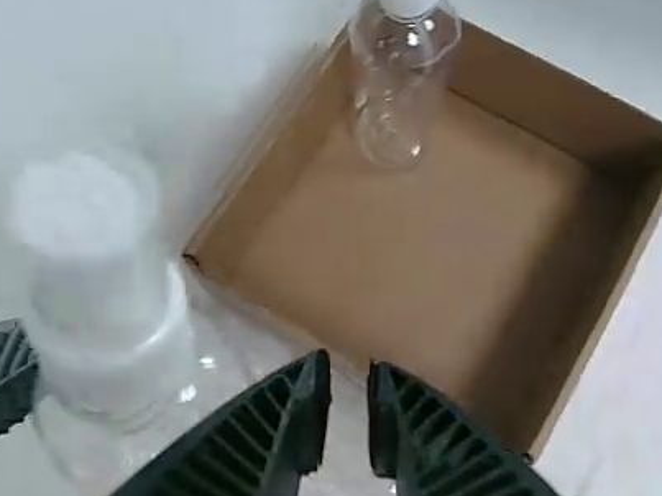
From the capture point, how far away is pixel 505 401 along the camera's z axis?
0.33 m

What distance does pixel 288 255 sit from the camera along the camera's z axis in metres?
0.36

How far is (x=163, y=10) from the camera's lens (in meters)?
0.42

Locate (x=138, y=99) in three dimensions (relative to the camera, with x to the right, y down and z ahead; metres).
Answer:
(-0.096, -0.074, 0.385)

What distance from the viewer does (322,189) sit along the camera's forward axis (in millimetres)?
380

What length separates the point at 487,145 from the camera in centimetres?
38.4

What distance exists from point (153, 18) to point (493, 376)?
259 millimetres

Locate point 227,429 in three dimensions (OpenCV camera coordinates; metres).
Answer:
(-0.016, 0.028, 0.116)

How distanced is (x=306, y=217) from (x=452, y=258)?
76 millimetres

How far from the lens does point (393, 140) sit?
0.37 meters

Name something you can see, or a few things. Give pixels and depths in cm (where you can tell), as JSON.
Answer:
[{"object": "cardboard box", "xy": [468, 230], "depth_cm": 36.7}, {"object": "clear bottle", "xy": [115, 370]}]

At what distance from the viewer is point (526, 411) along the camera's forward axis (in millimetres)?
326

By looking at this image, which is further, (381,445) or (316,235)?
(316,235)

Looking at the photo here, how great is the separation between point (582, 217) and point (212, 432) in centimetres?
29.6

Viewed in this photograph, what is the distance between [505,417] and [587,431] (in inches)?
1.49

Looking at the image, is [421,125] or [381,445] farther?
[421,125]

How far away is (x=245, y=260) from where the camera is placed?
0.36 metres
